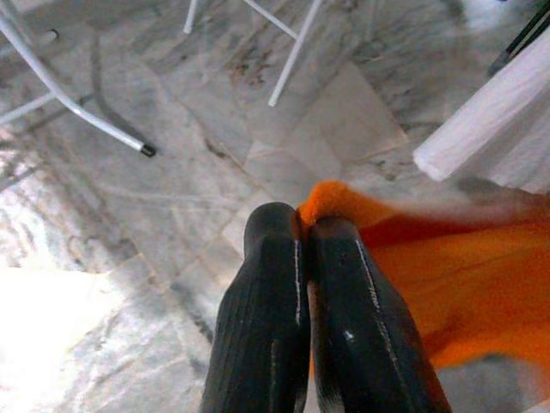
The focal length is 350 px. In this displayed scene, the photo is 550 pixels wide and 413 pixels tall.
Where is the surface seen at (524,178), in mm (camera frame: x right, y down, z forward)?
(528, -58, 736)

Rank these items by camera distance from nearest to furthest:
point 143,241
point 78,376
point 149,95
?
point 78,376 < point 143,241 < point 149,95

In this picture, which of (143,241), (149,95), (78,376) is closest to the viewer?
(78,376)

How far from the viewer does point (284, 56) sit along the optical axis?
103.0 cm

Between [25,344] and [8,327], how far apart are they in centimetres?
5.4

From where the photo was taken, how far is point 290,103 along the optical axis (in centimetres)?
95.0

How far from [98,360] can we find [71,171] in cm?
44.7

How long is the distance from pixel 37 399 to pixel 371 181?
0.82 m

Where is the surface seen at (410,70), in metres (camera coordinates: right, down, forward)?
(0.393, -0.399, 1.022)

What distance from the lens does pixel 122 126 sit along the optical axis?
2.943 feet

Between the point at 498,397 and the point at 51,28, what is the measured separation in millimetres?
1491

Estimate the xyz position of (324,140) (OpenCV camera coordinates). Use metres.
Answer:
(0.121, -0.168, 0.901)

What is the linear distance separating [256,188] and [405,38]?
0.71m

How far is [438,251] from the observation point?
0.376ft

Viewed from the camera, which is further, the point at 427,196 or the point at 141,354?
the point at 427,196

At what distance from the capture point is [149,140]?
882mm

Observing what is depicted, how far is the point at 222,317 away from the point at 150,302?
727mm

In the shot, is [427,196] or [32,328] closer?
[32,328]

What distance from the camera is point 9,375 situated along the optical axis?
64.8cm

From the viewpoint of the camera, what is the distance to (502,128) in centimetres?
55.3

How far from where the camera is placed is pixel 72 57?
1000mm

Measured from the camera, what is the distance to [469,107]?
578mm

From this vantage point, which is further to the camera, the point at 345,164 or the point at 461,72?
the point at 461,72
